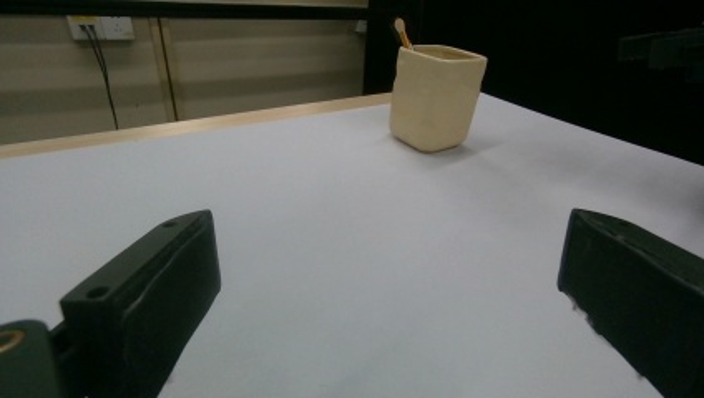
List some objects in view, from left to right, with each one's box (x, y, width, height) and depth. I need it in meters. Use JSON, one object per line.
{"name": "white wall socket", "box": [66, 15, 68, 25], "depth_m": 1.162}
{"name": "beige ceramic cup", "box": [390, 45, 96, 108], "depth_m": 0.392}

